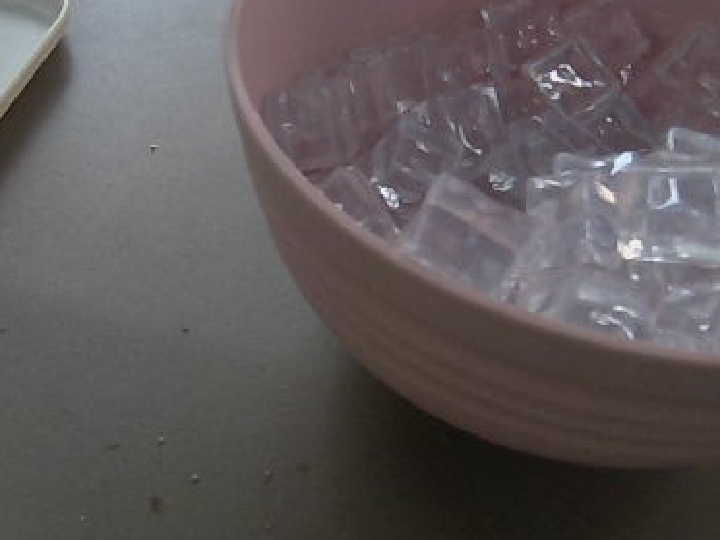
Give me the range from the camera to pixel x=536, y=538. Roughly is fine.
25 centimetres.
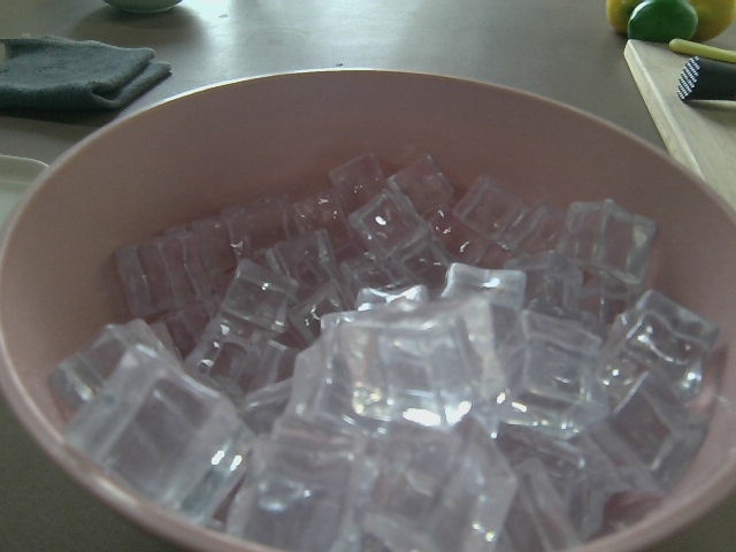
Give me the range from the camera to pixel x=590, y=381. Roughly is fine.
14 centimetres.
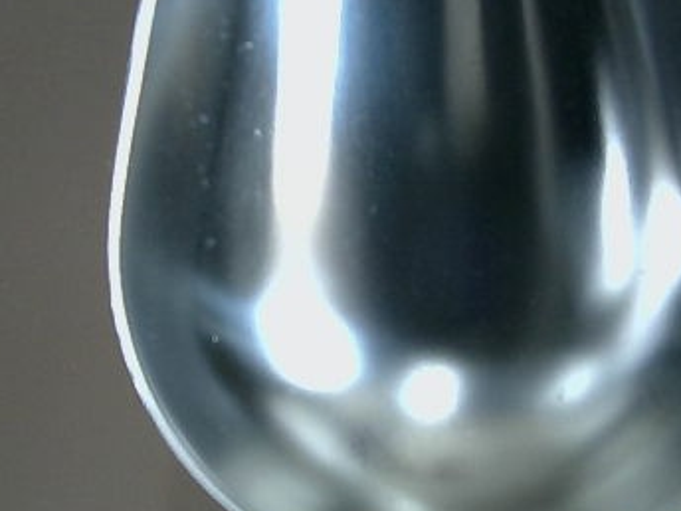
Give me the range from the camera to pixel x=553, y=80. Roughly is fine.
16 centimetres.
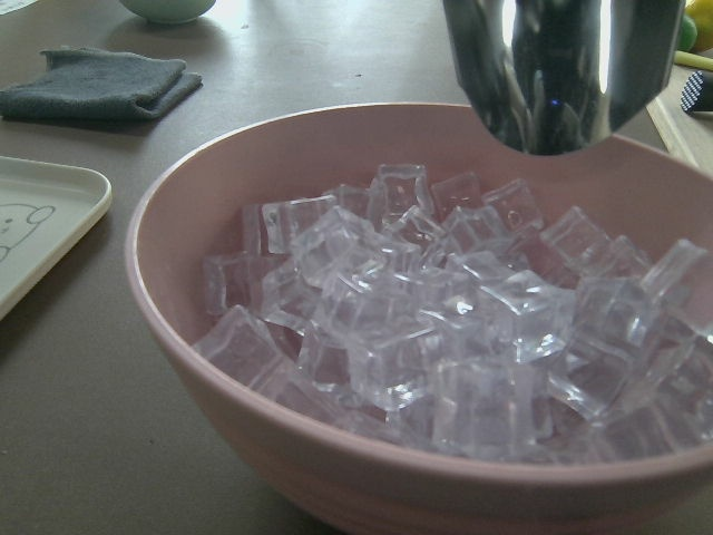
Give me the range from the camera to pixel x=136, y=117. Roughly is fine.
41 centimetres.
